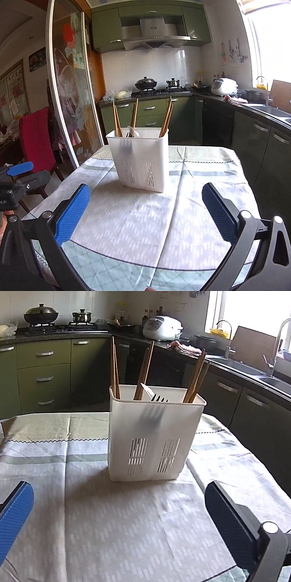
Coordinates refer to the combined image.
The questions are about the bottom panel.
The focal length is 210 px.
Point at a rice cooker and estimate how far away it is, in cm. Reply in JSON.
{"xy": [161, 328], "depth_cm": 149.8}
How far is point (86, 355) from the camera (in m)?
1.764
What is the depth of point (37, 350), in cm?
152.0
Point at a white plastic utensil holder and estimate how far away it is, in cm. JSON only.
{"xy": [151, 441], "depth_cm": 31.7}
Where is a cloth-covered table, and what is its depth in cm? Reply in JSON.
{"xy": [86, 530], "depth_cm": 27.1}
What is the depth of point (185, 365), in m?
1.173
